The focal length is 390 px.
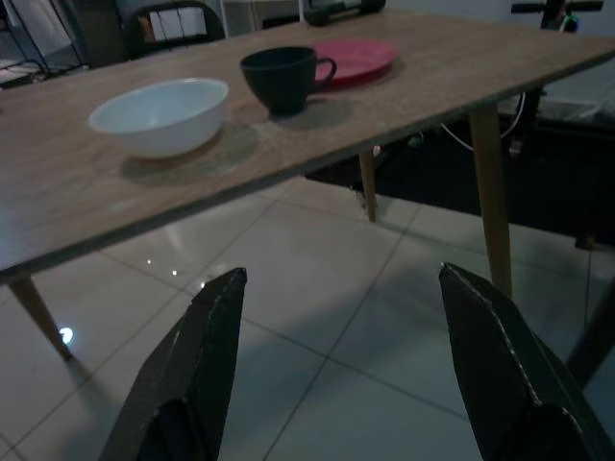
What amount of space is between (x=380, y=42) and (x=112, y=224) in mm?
492

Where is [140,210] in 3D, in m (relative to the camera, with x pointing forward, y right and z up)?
(0.359, -0.152, 0.012)

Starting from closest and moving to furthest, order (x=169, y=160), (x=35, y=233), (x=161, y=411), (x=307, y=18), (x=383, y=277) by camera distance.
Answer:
(x=161, y=411), (x=35, y=233), (x=169, y=160), (x=307, y=18), (x=383, y=277)

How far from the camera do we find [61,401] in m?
0.983

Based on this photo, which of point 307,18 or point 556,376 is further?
point 307,18

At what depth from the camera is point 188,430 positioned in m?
0.069

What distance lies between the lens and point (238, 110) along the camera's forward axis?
1.731ft

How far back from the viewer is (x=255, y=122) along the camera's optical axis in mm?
490

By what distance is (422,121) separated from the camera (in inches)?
17.61

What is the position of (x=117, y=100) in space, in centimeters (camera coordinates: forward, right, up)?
(47.1, -22.7, 14.8)

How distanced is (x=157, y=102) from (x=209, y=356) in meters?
0.480

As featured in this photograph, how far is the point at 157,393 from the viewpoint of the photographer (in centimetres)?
6.7

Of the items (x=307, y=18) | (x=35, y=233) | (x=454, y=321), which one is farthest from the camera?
(x=307, y=18)

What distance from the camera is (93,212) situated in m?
0.363

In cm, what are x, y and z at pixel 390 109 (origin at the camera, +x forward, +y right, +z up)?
(47.9, 10.0, 13.9)

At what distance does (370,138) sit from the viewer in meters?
0.427

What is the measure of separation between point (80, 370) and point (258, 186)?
3.168ft

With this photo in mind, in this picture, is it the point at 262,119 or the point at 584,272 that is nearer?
the point at 262,119

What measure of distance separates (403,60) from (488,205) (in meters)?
0.311

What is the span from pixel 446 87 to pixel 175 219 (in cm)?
37.8

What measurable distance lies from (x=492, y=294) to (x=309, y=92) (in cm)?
45.7

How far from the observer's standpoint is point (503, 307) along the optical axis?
82mm

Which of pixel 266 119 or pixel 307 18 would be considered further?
pixel 307 18
